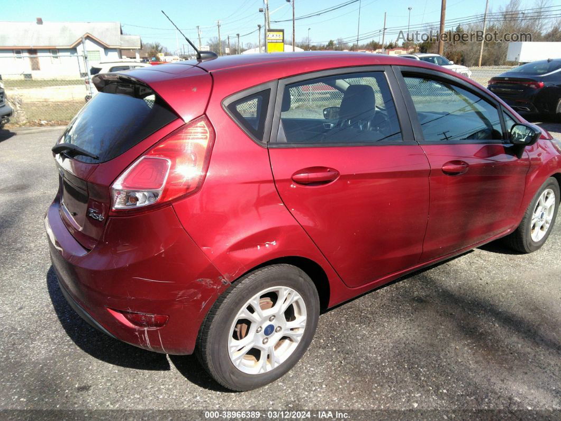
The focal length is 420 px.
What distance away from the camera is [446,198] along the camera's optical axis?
280cm

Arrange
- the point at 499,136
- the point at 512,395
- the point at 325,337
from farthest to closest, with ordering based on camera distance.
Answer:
the point at 499,136 > the point at 325,337 > the point at 512,395

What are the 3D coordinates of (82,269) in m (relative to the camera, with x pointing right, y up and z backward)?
(-0.95, -0.28, -2.03)

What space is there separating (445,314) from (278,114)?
6.09 feet

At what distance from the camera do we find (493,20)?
51.2 meters

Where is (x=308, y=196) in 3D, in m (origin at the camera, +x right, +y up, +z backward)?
(0.15, 0.07, -2.18)

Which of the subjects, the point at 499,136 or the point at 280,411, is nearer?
the point at 280,411

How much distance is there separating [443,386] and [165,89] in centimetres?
212

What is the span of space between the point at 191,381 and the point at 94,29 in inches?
2642

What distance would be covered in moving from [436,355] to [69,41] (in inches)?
2514

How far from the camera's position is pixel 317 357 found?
8.38 ft

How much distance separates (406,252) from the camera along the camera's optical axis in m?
2.77

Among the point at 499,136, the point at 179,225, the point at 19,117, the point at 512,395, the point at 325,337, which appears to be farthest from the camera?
the point at 19,117

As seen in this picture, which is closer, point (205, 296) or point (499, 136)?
point (205, 296)

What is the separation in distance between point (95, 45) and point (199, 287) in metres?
59.9

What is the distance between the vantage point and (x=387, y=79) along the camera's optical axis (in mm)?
2645

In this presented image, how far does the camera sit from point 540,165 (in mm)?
3502

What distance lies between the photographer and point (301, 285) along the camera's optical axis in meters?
2.29

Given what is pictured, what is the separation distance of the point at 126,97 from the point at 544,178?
3359 mm

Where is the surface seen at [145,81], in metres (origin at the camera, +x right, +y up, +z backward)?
(-0.68, 0.65, -2.13)

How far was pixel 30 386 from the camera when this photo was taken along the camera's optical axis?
229 cm

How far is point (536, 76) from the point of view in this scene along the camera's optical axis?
35.0 ft

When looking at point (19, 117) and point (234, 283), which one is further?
point (19, 117)
